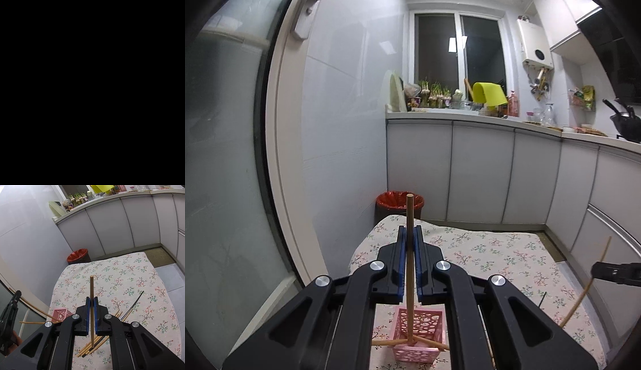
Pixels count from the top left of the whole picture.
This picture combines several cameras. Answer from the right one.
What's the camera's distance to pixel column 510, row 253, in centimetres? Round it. 46 centimetres
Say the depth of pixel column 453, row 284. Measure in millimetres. 65 millimetres
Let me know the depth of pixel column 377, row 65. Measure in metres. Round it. 0.76 metres
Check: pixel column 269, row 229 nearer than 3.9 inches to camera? no
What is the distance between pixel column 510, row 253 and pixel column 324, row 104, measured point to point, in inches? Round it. 29 inches
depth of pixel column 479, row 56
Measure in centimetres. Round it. 131 centimetres
